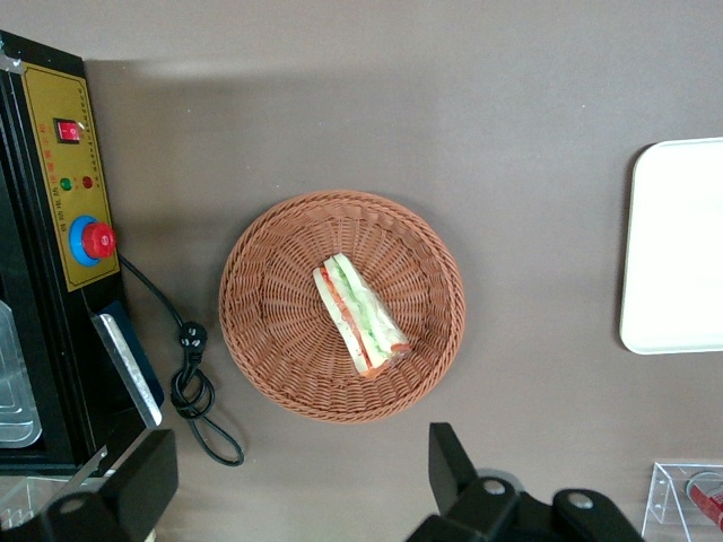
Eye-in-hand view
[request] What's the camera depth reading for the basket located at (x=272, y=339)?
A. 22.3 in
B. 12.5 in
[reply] A
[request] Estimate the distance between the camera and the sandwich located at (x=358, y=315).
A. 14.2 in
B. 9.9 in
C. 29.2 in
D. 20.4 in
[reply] D
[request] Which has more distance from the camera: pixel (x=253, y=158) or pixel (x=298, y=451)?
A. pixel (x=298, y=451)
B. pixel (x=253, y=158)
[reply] A
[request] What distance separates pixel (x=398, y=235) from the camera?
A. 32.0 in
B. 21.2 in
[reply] B
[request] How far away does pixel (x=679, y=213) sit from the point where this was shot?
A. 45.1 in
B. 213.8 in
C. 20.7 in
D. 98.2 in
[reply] C
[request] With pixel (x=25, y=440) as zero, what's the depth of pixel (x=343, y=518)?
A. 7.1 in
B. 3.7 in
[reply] A
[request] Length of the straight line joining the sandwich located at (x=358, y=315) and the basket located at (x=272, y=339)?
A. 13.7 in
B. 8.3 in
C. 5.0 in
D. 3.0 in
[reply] C
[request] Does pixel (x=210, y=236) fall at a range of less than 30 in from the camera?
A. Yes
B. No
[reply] A
